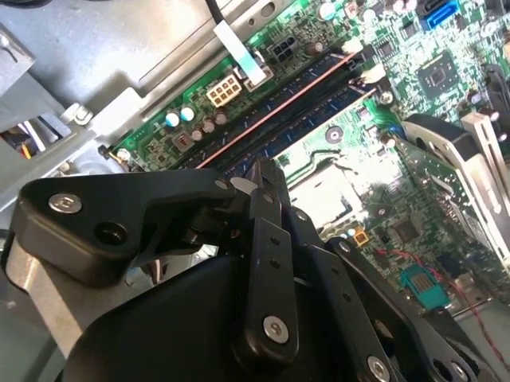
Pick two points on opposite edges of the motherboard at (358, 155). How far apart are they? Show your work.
Physical size ~ 25.8 cm
Edge pixels: (112, 155), (503, 155)
Size in pixels = 503 - 112 = 391 px
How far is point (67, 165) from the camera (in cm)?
19.5
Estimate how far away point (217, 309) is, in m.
0.070
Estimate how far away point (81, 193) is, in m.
0.074
